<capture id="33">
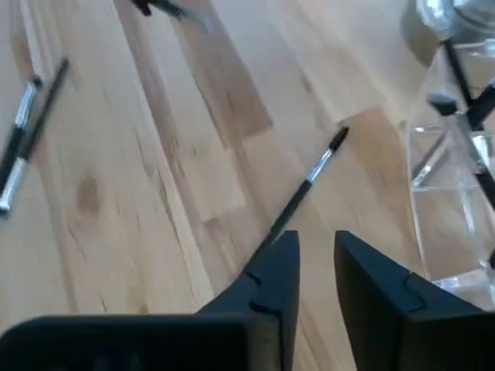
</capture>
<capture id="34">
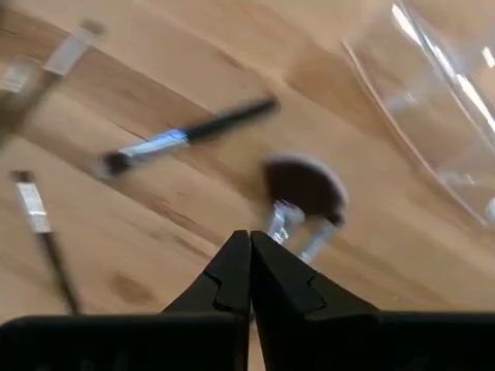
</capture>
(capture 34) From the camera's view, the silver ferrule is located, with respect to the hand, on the left.
